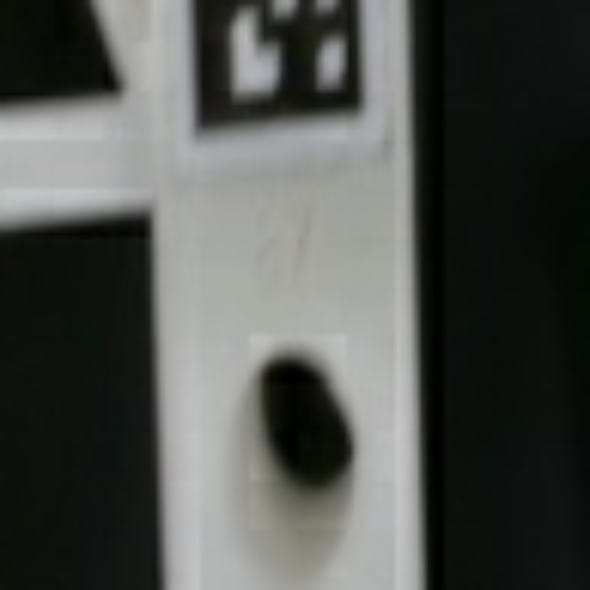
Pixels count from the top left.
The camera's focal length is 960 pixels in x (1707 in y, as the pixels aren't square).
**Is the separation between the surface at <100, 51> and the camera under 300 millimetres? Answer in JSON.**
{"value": true}

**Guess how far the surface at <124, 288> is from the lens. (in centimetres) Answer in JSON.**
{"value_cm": 14.5}

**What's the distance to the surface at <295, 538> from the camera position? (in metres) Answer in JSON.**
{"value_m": 0.124}

